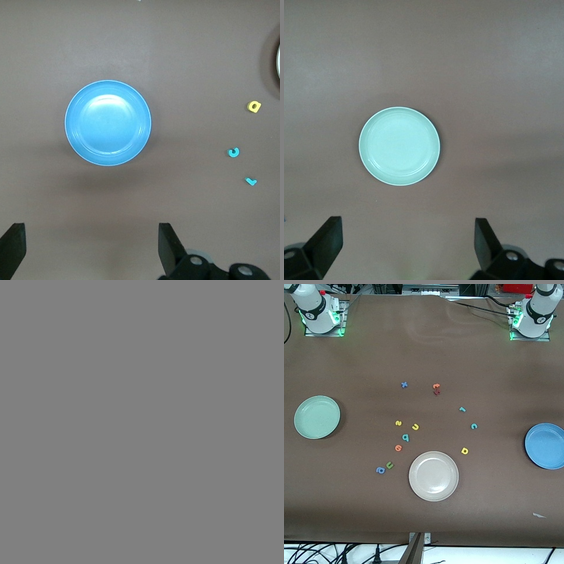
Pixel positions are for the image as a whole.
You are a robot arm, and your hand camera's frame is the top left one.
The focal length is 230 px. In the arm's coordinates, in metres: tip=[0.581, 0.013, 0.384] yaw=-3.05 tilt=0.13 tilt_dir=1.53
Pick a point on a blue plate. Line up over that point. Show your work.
Blue plate: pixel (108, 122)
Spot straight below the gripper: (105, 134)
Gap right in the image ≈ 0.009 m
Gap up in the image ≈ 0.028 m
Image right, in the arm's axes = (cos(yaw), sin(yaw)) = (cos(-3.05), sin(-3.05)) = (-0.996, -0.091)
Image up, in the arm's axes = (-sin(yaw), cos(yaw)) = (0.091, -0.996)
Move = gap right * image right + gap up * image up = 0.009 * (-0.996, -0.091) + 0.028 * (0.091, -0.996) = (-0.006, -0.029) m
Target = tip + move = (0.581, 0.013) + (-0.006, -0.029) = (0.575, -0.016) m
Length of the move = sqrt((-0.006)^2 + (-0.029)^2) = 0.030 m
Lined up before the move (within 0.02 m)? 0.030 >= 0.02, so no
